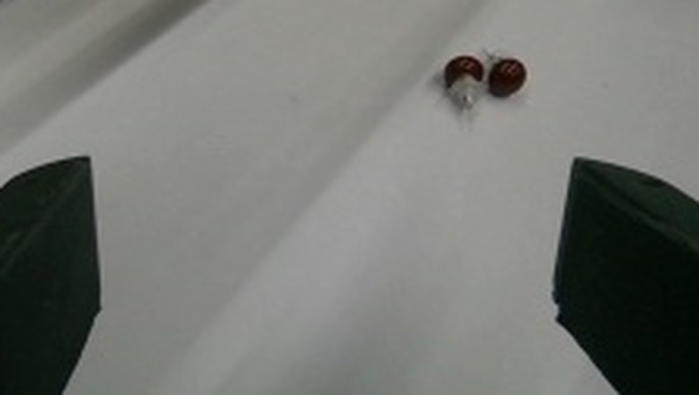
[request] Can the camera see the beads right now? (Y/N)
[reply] Y
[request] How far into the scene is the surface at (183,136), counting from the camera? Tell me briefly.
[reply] 18.1 cm.
